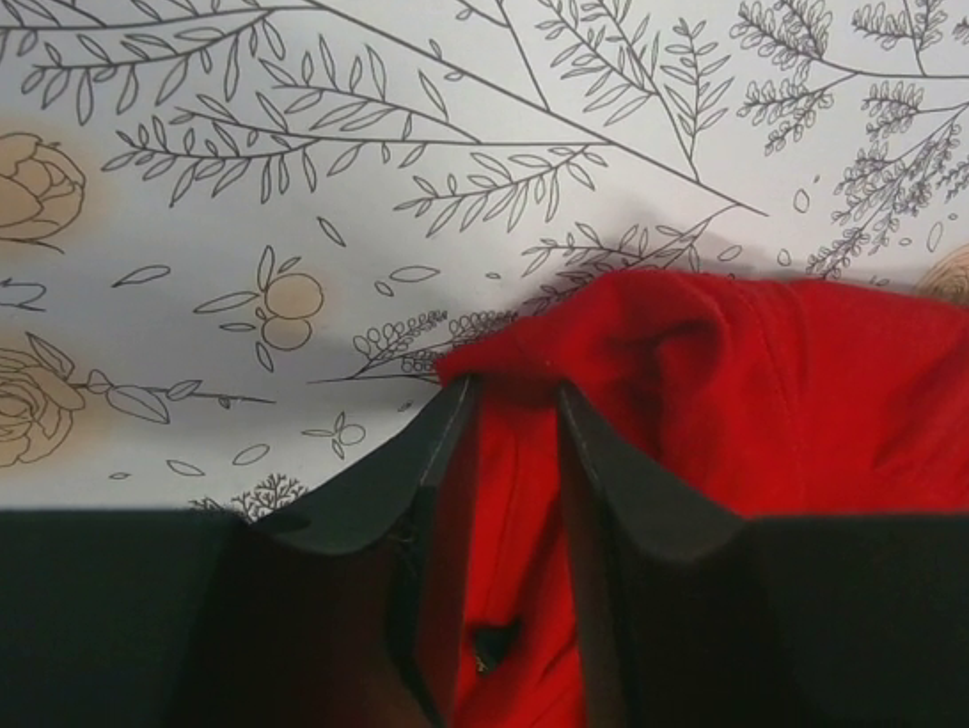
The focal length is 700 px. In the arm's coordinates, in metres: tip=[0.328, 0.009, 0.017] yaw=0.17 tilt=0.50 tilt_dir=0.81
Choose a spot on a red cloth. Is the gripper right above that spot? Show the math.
Red cloth: at (806, 395)
Going straight down, the gripper lands at: (511, 391)
Error right in the picture ≈ 0.087 m
Error up in the picture ≈ -0.028 m
Picture right, in the arm's axes = (cos(yaw), sin(yaw)) = (cos(0.17), sin(0.17)) = (0.986, 0.169)
Picture up, in the arm's axes = (-sin(yaw), cos(yaw)) = (-0.169, 0.986)
Move = error right × picture right + error up × picture up = 0.087 × (0.986, 0.169) + (-0.028) × (-0.169, 0.986) = (0.091, -0.013) m
Target = tip + move = (0.328, 0.009) + (0.091, -0.013) = (0.419, -0.004) m
Length of the move = √(0.091² + (-0.013)²) = 0.092 m
Lined up (within 0.02 m)? 0.092 ≥ 0.02, so no
